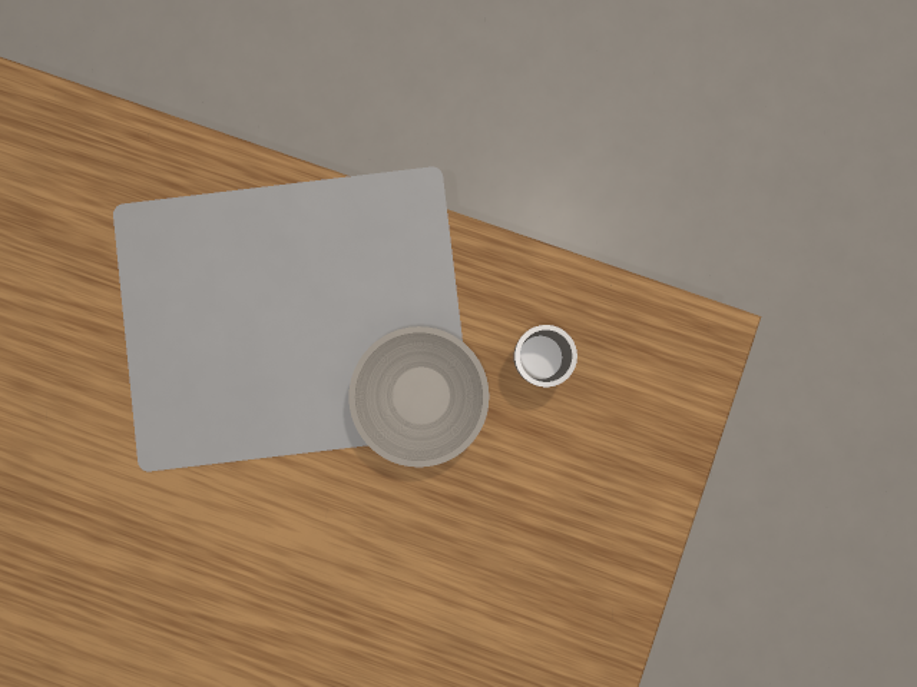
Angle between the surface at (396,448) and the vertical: 35°
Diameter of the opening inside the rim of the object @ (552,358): 0.041 meters
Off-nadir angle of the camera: 3°
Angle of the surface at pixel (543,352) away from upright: 90°
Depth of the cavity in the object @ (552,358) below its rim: 0.046 meters
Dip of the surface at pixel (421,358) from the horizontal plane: 46°
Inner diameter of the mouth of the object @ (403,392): 0.103 meters
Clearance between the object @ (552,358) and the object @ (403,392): 0.025 meters
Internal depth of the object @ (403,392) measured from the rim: 0.034 meters
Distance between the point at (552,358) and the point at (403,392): 0.129 meters
